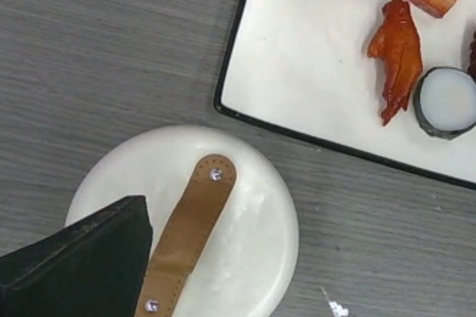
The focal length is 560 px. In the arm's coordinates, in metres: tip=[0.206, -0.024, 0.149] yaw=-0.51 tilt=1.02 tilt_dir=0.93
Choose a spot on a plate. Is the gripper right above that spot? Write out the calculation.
Plate: at (300, 79)
Going straight down, the gripper lands at: (264, 213)
Error right in the picture ≈ 0.018 m
Error up in the picture ≈ 0.066 m
Picture right, in the arm's axes = (cos(yaw), sin(yaw)) = (cos(-0.51), sin(-0.51)) = (0.873, -0.488)
Picture up, in the arm's axes = (-sin(yaw), cos(yaw)) = (0.488, 0.873)
Move = error right · picture right + error up · picture up = 0.018 · (0.873, -0.488) + 0.066 · (0.488, 0.873) = (0.048, 0.049) m
New position = tip + move = (0.206, -0.024) + (0.048, 0.049) = (0.254, 0.025) m
Distance to move = √(0.048² + 0.049²) = 0.069 m
Lined up (within 0.02 m)? 0.069 ≥ 0.02, so no
